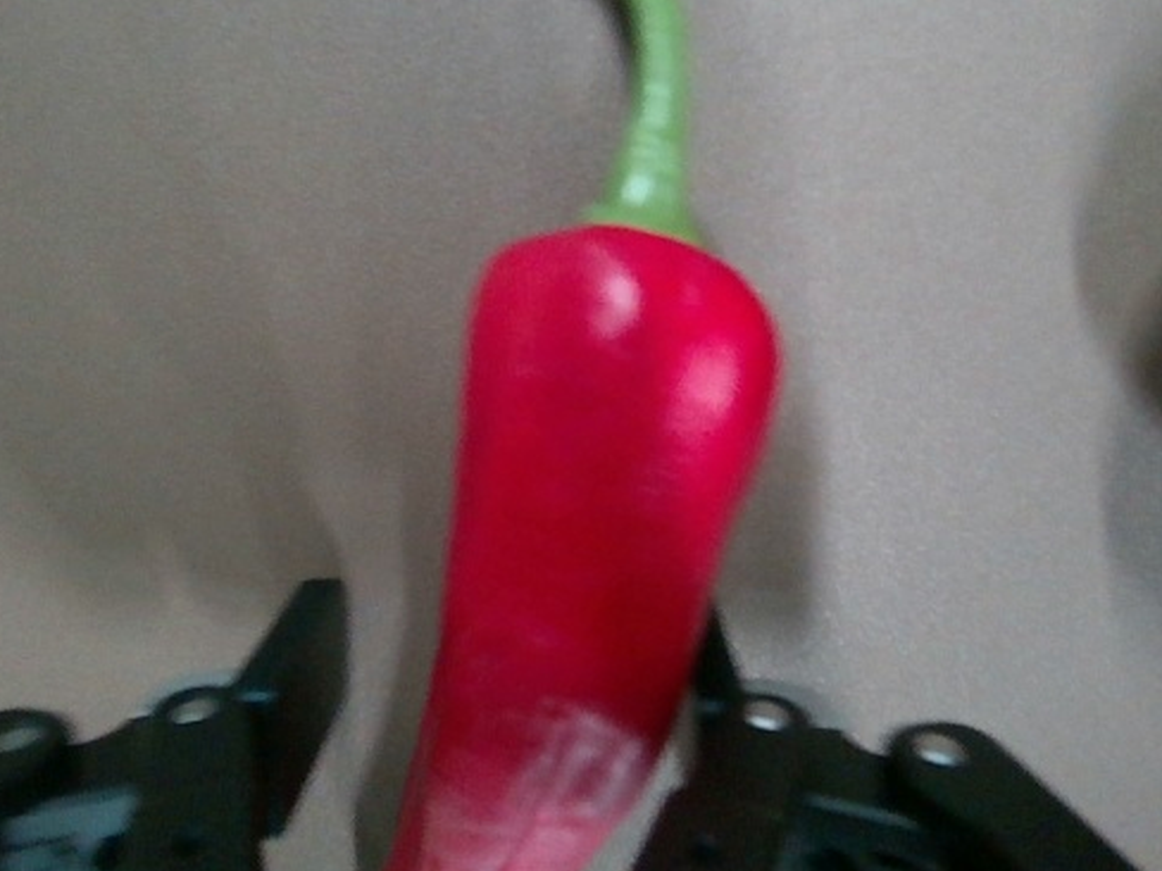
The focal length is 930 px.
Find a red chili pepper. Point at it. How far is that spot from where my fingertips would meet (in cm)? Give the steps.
Where the fingertips would meet: at (504, 680), depth ~ 16.4 cm
Red chili pepper: at (620, 379), depth ~ 10.8 cm
Ahead = object depth - fingertip depth = 10.8 - 16.4 = -5.6 cm
Right of the fingertips ~ 1.7 cm
Down from the fingertips ~ -5.7 cm
Total distance = sqrt(ahead**2 + right**2 + down**2) = sqrt((-5.6)**2 + 1.7**2 + (-5.7)**2) = 8.2 cm
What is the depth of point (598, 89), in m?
0.138
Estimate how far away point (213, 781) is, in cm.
9.8
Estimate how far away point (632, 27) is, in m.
0.137
